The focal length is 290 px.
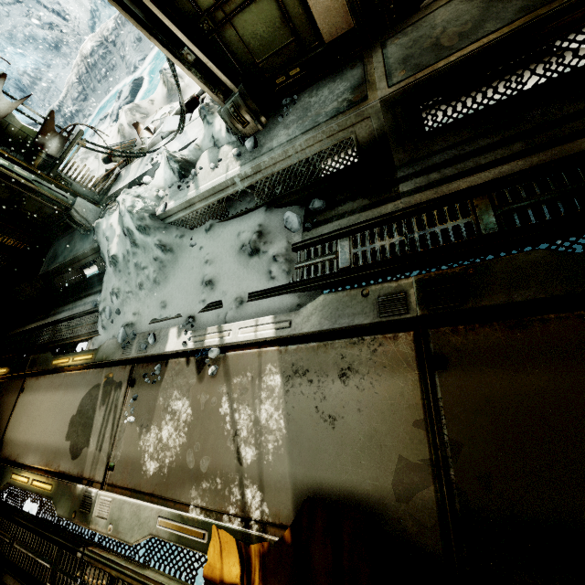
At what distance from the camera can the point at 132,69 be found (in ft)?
44.2

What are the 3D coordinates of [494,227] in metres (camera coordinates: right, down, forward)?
(1.45, -0.47, 2.11)

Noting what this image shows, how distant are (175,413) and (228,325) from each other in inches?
44.0

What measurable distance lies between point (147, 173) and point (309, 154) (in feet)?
10.8

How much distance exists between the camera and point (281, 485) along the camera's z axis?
2.27 meters

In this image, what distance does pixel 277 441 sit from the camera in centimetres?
242

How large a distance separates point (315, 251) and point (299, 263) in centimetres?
20

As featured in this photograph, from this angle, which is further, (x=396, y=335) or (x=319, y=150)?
(x=319, y=150)

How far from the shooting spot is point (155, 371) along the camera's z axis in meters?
3.55

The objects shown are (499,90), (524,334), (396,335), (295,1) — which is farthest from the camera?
(499,90)

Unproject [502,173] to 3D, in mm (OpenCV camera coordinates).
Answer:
(1604, -912, 2236)

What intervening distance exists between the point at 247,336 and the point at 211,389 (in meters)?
0.67

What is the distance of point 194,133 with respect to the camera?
4.50 meters

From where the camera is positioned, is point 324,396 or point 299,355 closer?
point 324,396

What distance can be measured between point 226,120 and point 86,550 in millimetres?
4957

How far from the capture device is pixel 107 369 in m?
4.21

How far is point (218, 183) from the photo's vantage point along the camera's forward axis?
3.59 metres

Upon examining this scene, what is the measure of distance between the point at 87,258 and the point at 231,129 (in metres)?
3.65

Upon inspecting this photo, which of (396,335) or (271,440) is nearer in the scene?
(396,335)

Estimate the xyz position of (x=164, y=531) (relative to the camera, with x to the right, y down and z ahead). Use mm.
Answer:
(-1147, 2150, 2631)

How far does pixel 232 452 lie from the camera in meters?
2.61

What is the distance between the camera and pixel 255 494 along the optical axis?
2.35 m

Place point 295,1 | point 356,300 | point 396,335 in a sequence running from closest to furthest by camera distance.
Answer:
point 396,335 → point 356,300 → point 295,1
